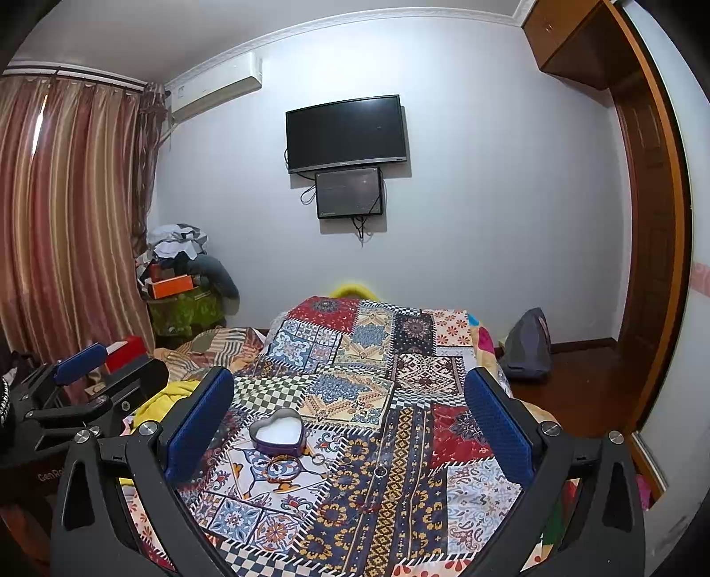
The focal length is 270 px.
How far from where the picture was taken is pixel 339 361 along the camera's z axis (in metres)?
0.82

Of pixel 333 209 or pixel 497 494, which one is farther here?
pixel 333 209

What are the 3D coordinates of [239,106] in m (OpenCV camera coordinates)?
(-0.789, -1.376, 1.568)

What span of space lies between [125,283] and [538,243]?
2.81 metres

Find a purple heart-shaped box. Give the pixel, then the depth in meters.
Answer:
(278, 432), 0.431 meters

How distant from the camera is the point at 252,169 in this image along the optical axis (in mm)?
1679

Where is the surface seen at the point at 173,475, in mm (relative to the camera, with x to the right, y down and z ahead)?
(-51, 54, 55)

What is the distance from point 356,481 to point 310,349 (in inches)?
21.84

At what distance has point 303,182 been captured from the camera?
64.36 inches

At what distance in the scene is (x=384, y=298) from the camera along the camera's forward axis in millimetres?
1732

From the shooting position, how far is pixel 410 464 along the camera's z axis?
375 millimetres

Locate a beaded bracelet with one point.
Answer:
(281,469)

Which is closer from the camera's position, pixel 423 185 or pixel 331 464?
pixel 331 464

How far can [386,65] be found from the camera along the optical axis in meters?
1.30

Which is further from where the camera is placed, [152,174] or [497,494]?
[152,174]

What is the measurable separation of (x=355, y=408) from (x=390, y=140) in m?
1.44

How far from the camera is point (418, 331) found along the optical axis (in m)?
0.91

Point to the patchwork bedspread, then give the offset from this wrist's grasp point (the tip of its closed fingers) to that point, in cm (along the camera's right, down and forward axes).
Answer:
(382, 377), offset (9.0, 17.8, 54.1)

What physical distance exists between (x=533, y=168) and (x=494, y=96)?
0.52m

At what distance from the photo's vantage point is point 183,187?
182.4cm

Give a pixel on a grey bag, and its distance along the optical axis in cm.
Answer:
(528, 344), 131.7 cm
